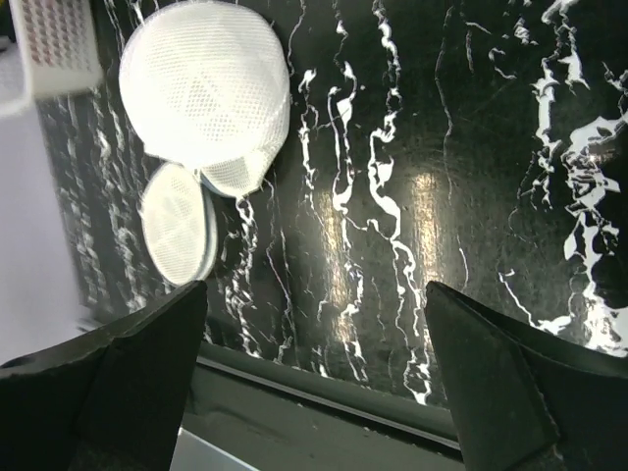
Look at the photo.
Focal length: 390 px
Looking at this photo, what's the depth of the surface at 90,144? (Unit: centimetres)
60.8
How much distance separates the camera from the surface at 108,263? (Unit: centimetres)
65.6
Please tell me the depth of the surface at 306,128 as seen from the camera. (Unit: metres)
0.344
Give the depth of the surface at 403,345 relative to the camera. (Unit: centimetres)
32.9
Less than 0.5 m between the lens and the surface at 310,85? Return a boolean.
True
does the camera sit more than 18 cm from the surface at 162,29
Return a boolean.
True
